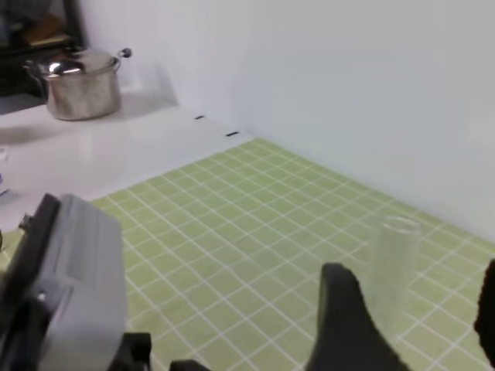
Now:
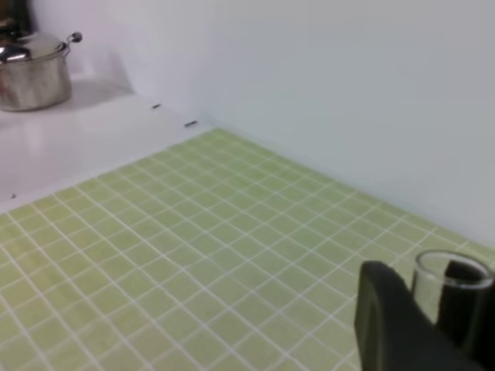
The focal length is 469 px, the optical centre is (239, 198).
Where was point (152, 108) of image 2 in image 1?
[196, 119]
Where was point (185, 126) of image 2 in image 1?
[226, 136]
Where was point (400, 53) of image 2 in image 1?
[438, 67]
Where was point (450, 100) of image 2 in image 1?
[487, 111]
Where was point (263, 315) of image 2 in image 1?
[303, 311]
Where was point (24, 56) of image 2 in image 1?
[78, 69]
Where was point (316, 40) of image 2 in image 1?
[357, 54]
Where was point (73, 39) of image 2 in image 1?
[124, 55]
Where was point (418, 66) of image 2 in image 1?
[456, 78]
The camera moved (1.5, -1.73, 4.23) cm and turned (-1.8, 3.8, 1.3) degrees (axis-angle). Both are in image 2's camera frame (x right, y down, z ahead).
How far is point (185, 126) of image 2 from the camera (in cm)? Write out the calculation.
Match in image 1: (226, 136)
Lens distortion: small
Without the rotation = (226, 136) rotated by (1.8, -3.8, -1.3) degrees = (193, 121)
Shift in x = 193 - 185 = 8 px, too small to triangulate
Depth by eye ~ 105.6 cm
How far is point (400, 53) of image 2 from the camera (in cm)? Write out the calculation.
Match in image 1: (438, 67)
Lens distortion: small
Without the rotation = (438, 67) rotated by (1.8, -3.8, -1.3) degrees = (401, 50)
Shift in y = 50 - 53 = -3 px, too small to triangulate
Depth by eye ~ 65.4 cm
